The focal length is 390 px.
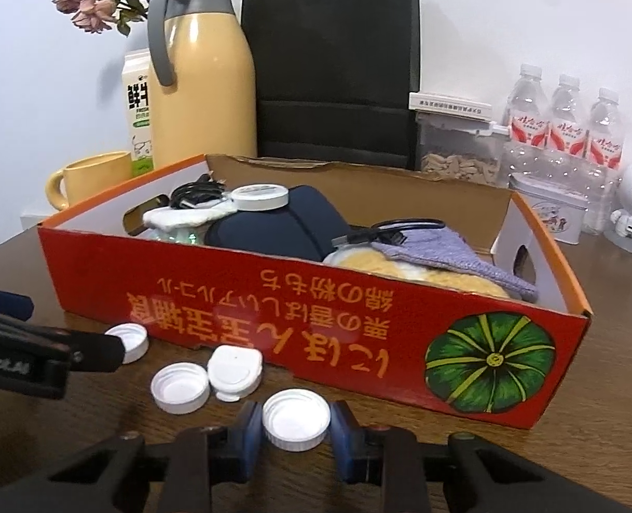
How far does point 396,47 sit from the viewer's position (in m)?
0.429

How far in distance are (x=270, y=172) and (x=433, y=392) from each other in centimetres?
29.1

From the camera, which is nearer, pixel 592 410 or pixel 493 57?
pixel 592 410

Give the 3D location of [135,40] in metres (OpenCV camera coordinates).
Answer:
(-0.367, -0.480, 0.665)

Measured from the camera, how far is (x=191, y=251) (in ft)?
0.579

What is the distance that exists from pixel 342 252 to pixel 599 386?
189 millimetres

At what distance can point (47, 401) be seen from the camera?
164mm

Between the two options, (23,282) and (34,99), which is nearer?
(23,282)

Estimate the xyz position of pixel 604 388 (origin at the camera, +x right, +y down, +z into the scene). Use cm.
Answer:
(18.8, 7.5, 18.6)

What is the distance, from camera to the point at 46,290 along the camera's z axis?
10.92 inches

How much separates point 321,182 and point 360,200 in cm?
4.2

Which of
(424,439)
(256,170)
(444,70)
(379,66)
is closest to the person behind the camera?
(424,439)

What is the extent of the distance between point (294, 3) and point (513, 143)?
0.358 metres

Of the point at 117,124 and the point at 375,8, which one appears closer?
the point at 375,8

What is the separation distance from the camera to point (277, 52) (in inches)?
19.60

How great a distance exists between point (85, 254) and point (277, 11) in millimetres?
451

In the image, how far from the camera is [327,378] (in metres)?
0.186

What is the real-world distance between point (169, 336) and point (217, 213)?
0.081 metres

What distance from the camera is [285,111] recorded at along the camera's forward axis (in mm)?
524

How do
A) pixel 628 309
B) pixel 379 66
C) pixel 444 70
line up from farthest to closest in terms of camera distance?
pixel 444 70 → pixel 379 66 → pixel 628 309

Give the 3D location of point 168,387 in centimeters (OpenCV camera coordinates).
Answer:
(-7.4, 6.4, 17.5)

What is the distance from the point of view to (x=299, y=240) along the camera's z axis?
0.853ft

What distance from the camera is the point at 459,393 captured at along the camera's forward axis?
0.163 meters
